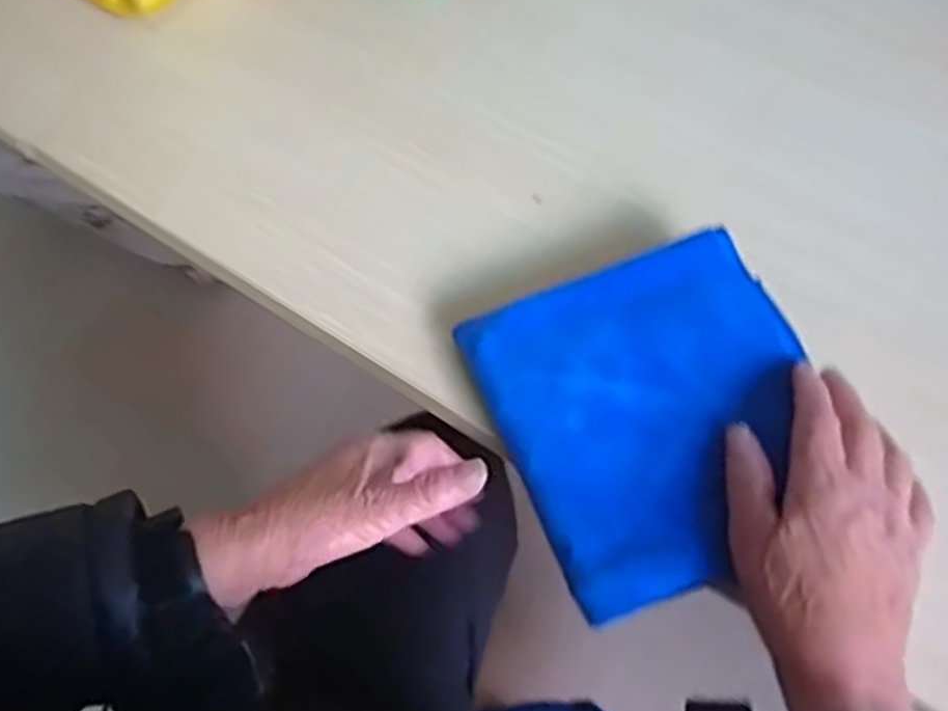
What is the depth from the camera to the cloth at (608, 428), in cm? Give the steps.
Opposite edges: (588, 274), (731, 589)
Actual span across the line of sight ≈ 18.0 cm
Span in pixels = sqrt((731 - 588)^2 + (589 - 274)^2) = 346 px
Focal length ≈ 800 px
Distance from the camera = focal length * actual span / span in pixels = 800 * 18.0 / 346 = 41.6 cm
